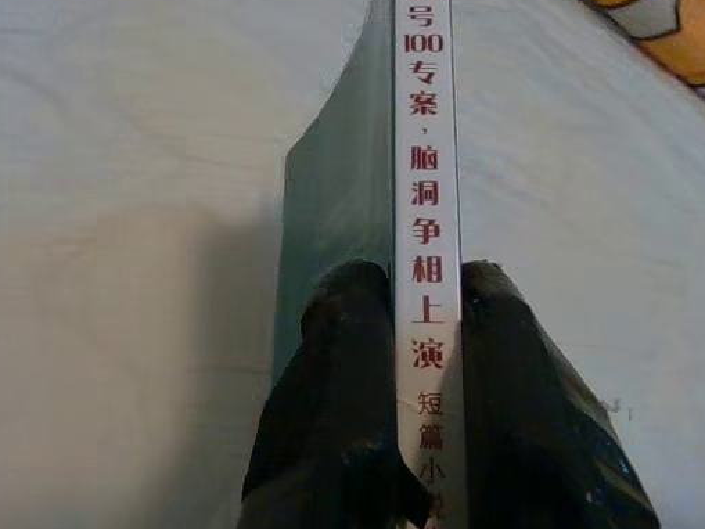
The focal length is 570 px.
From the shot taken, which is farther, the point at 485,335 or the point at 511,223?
the point at 511,223

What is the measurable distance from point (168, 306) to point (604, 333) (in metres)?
0.251

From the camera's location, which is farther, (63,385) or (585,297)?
(585,297)

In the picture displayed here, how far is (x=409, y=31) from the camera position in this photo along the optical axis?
9.7cm

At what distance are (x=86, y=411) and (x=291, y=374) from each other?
15.0 centimetres

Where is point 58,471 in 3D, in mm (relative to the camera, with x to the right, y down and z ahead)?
(-92, 65, 181)

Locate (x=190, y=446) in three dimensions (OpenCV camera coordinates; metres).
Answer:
(-0.056, 0.064, 0.201)

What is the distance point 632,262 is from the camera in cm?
38.5

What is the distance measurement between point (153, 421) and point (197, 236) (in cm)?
8.2

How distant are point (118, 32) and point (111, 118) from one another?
0.206 ft

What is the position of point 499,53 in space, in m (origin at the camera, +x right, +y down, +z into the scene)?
(0.123, -0.176, 0.463)

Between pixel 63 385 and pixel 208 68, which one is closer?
pixel 63 385

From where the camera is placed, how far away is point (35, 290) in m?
0.206

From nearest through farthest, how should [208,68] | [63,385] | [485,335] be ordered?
1. [485,335]
2. [63,385]
3. [208,68]

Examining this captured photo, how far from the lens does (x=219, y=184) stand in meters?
0.270

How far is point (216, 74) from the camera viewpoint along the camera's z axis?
0.310 m

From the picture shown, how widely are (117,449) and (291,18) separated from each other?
0.939 ft

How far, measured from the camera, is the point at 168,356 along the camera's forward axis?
21.3 centimetres

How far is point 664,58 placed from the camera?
23.23 inches

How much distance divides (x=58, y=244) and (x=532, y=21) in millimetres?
471

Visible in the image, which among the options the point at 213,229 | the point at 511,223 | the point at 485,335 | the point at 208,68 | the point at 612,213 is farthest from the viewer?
the point at 612,213

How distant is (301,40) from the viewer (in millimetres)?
359

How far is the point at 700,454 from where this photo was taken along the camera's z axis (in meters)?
0.323
